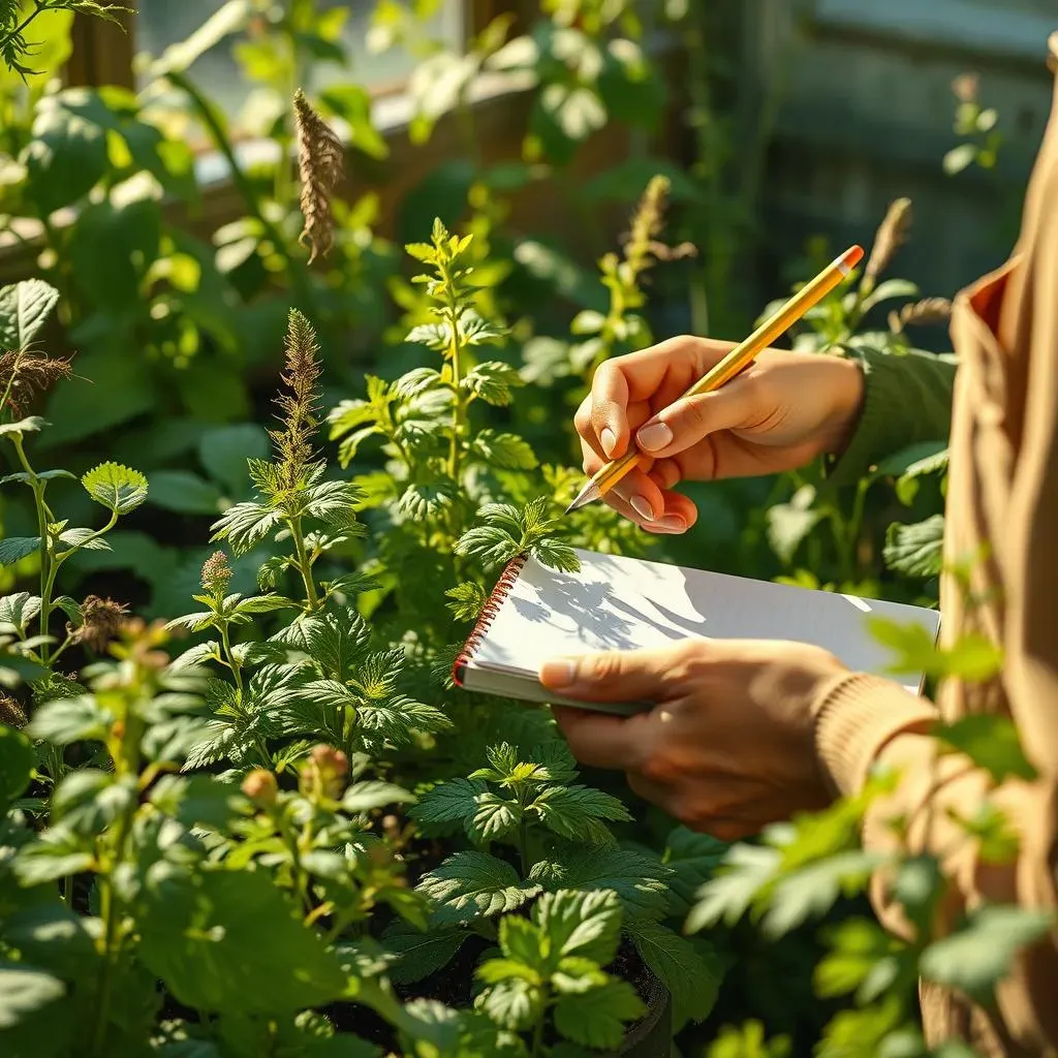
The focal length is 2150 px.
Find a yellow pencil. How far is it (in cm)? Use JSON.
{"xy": [732, 365], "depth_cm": 92.9}
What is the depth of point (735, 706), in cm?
75.9
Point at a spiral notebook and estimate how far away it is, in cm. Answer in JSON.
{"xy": [656, 618], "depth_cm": 86.9}
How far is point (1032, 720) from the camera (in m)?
0.657
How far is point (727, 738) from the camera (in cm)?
76.4
